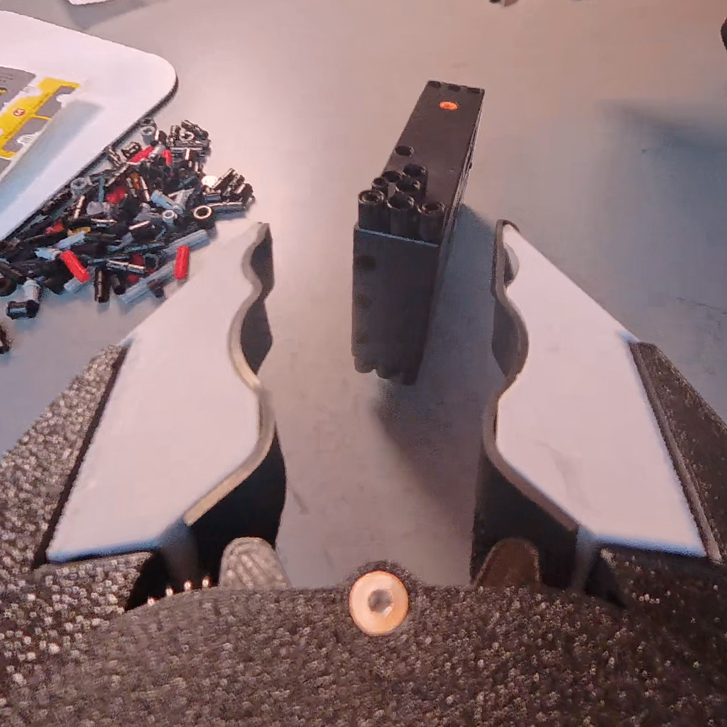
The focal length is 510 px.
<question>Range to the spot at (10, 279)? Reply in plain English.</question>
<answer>The spot at (10, 279) sits 215 mm from the camera.</answer>
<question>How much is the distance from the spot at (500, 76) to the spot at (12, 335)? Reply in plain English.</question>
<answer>Measured point to point, the spot at (500, 76) and the spot at (12, 335) are 278 mm apart.</answer>
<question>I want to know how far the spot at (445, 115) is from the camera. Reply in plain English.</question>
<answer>Along the camera's viewing axis, the spot at (445, 115) is 170 mm out.</answer>
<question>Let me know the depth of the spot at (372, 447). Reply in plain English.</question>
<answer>The spot at (372, 447) sits 185 mm from the camera.</answer>
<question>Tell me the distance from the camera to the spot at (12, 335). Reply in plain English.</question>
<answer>The image puts the spot at (12, 335) at a depth of 208 mm.</answer>
